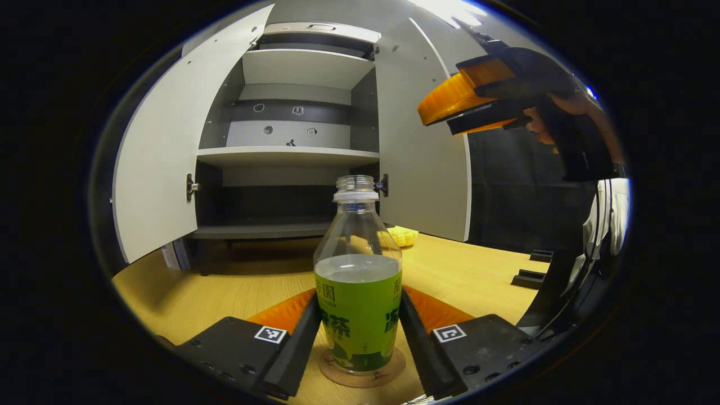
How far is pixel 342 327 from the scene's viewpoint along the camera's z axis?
0.313 ft

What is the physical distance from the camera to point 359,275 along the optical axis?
97mm

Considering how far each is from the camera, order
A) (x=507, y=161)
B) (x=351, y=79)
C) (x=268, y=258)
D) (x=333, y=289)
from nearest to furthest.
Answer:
(x=333, y=289)
(x=268, y=258)
(x=351, y=79)
(x=507, y=161)

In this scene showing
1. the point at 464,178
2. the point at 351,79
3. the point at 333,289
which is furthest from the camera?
the point at 351,79

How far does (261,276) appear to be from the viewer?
0.39 meters

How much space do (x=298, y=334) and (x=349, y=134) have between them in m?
0.77

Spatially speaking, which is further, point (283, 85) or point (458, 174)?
point (283, 85)

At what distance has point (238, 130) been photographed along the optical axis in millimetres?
530

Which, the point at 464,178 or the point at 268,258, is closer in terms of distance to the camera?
the point at 464,178

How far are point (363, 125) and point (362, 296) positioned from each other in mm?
625

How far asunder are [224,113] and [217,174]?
9.54 inches

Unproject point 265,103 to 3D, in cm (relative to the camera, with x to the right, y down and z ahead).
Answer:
(-38.8, -47.4, 55.6)

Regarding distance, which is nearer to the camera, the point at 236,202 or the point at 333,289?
the point at 333,289

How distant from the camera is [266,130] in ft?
1.89

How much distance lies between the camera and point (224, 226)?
368 mm

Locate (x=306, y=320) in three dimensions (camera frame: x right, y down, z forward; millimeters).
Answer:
(-33, 82, 86)

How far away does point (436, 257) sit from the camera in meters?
0.50

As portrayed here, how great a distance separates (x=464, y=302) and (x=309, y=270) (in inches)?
15.59

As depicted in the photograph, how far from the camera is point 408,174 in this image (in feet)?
1.21

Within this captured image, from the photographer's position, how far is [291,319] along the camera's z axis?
85mm

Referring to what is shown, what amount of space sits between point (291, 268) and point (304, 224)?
157 millimetres

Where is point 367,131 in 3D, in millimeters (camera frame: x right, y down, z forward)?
(26, -276, 558)

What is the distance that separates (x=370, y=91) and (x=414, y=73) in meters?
0.26
